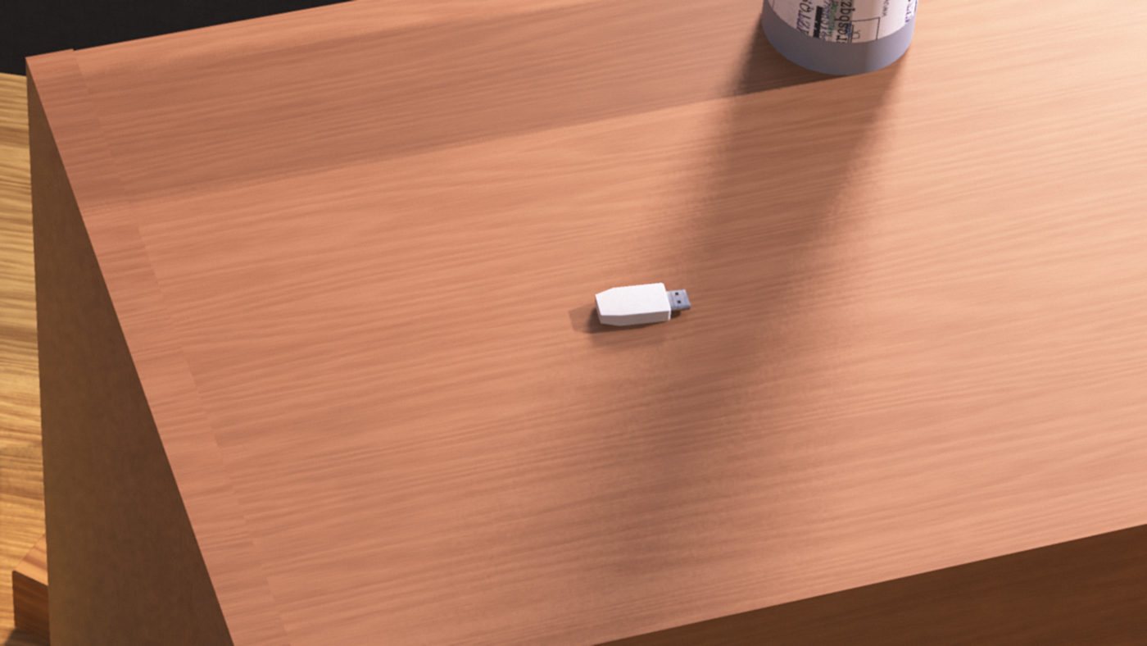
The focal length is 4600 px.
* **extra camera distance the point at (14, 573) compared to the point at (790, 37):** 0.37 m
* **the plug at (639, 304) depth from viewpoint:** 1.46 m
* **straight-line distance the plug at (639, 304) to the point at (230, 19):** 0.87 m
* **farther from viewpoint the point at (230, 19) vs the point at (789, 410):** the point at (230, 19)
* **camera range to the point at (467, 25):** 1.55 m
* **depth to the point at (1135, 180):** 1.52 m
* **distance from the point at (1135, 180) to the point at (467, 25):** 0.23 m
